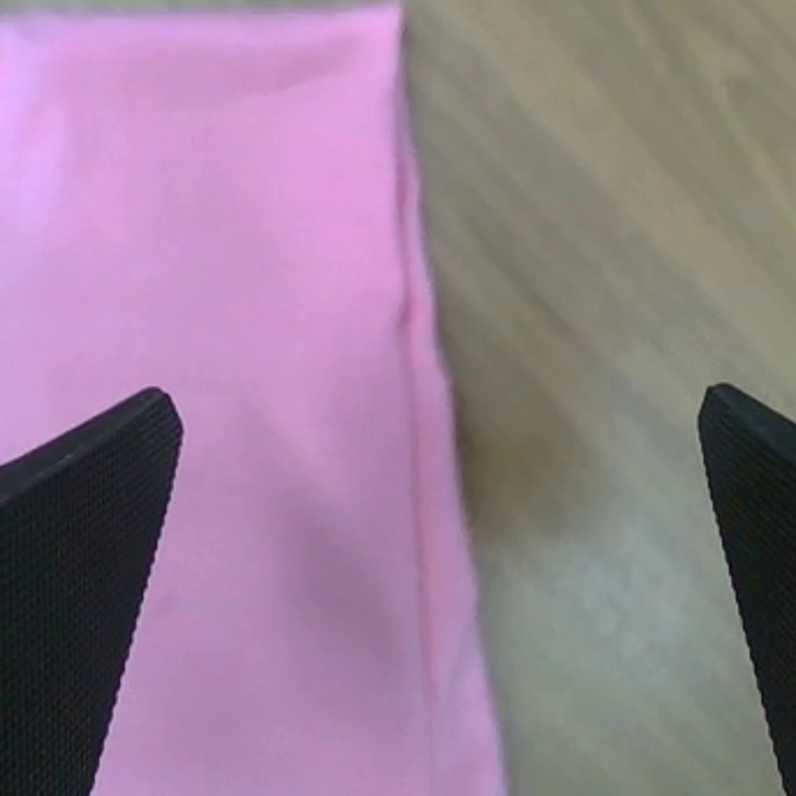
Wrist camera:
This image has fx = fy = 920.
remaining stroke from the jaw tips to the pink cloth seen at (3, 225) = 6.4 centimeters.
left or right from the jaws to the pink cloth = Left.
